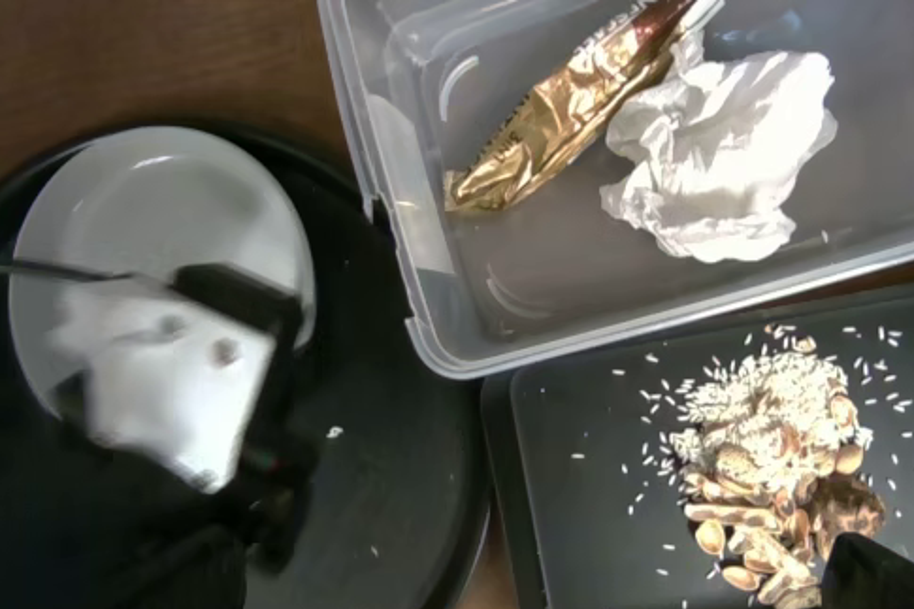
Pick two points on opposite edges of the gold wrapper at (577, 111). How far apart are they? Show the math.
Real span: about 3.8 cm
Edge pixels: (547, 79), (598, 134)
Span in the image = sqrt((598 - 547)^2 + (134 - 79)^2) = 75 px
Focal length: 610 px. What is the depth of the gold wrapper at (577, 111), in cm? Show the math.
Depth = focal length * real span / span in the image = 610 * 3.8 / 75 = 30.9 cm
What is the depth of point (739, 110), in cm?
27.1
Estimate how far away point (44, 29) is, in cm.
36.5
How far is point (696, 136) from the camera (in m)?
0.280
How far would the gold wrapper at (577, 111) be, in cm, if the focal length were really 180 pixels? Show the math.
Depth = focal length * real span / span in the image = 180 * 3.8 / 75 = 9.1 cm
